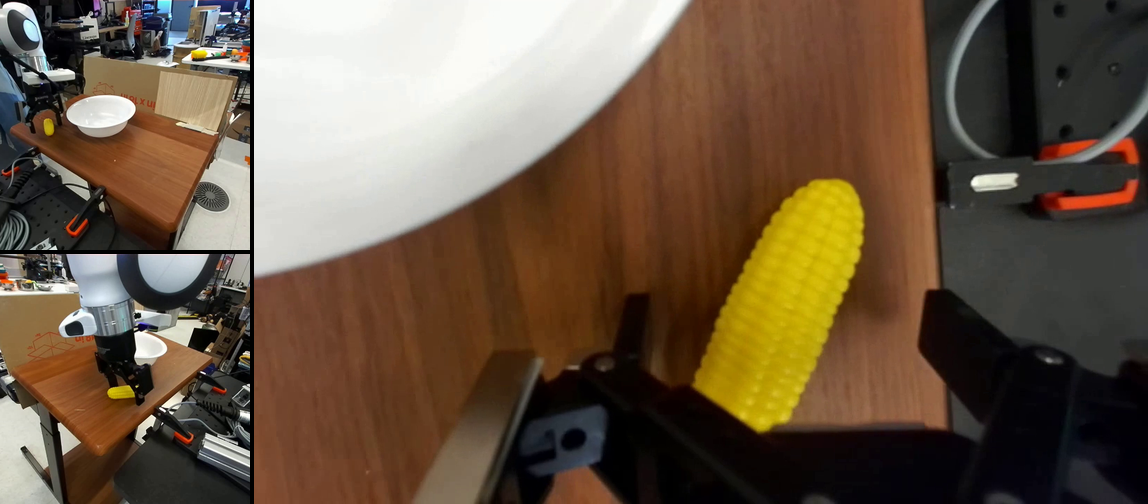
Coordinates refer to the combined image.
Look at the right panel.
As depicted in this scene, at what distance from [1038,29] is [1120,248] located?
11.3 centimetres

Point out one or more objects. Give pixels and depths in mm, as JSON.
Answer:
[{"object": "table", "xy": [728, 105], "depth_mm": 162}]

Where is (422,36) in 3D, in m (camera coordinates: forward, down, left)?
(0.137, -0.058, 0.075)

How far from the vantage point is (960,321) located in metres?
0.13

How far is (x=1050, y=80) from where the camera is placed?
0.22m

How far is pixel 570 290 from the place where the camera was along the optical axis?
159mm

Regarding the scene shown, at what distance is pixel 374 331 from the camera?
151mm

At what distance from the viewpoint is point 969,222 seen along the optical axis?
0.753 ft

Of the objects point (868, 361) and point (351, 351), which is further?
point (868, 361)

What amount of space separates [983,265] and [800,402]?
0.12m

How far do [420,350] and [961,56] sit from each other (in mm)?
216

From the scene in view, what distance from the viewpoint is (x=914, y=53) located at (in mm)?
170

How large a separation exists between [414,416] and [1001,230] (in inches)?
9.59

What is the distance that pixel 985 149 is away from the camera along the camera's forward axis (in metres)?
0.22

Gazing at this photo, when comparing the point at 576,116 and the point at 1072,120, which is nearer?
the point at 576,116

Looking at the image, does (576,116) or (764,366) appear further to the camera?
(764,366)

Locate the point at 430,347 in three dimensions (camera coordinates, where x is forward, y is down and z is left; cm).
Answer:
(15.4, 2.8, 8.1)

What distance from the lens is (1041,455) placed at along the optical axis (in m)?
0.08
